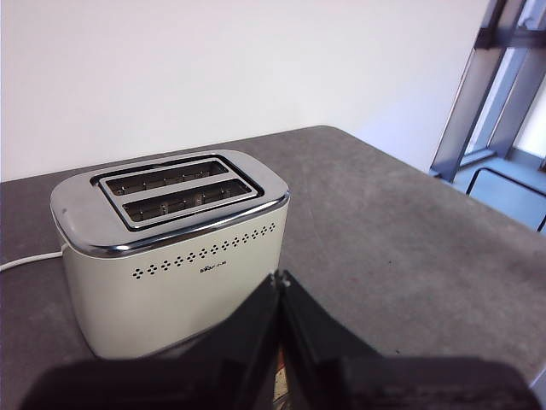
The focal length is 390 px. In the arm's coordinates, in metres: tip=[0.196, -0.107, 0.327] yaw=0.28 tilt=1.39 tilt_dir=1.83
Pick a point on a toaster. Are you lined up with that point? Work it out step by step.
Toaster: at (171, 238)
Spot straight below the gripper: below the picture
Offset right in the picture ≈ -0.088 m
Offset up in the picture ≈ 0.198 m
Picture right, in the arm's axes = (cos(yaw), sin(yaw)) = (cos(0.28), sin(0.28)) = (0.961, 0.276)
Picture up, in the arm's axes = (-sin(yaw), cos(yaw)) = (-0.276, 0.961)
Move = offset right × picture right + offset up × picture up = -0.088 × (0.961, 0.276) + 0.198 × (-0.276, 0.961) = (-0.139, 0.166) m
Goal = tip + move = (0.196, -0.107) + (-0.139, 0.166) = (0.057, 0.059) m
Length of the move = √((-0.139)² + 0.166²) = 0.217 m
Lined up (within 0.02 m)? 0.217 ≥ 0.02, so no
